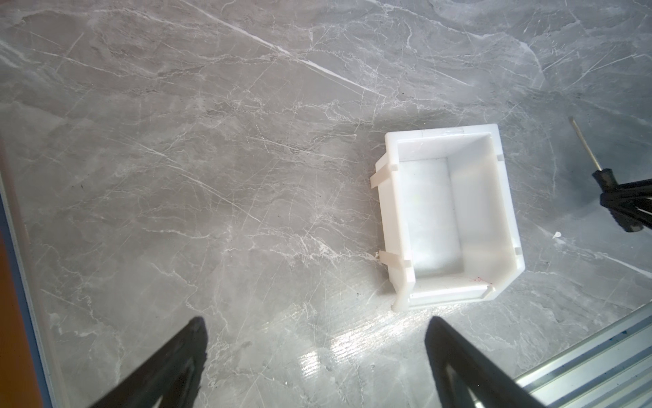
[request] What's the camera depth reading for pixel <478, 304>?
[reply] 28.9 cm.
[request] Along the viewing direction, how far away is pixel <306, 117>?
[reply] 31.4 cm.
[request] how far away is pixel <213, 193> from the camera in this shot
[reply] 29.7 cm.
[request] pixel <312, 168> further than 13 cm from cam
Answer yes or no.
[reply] Yes.
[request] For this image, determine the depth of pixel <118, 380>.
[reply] 26.5 cm.
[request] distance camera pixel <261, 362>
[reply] 27.3 cm.
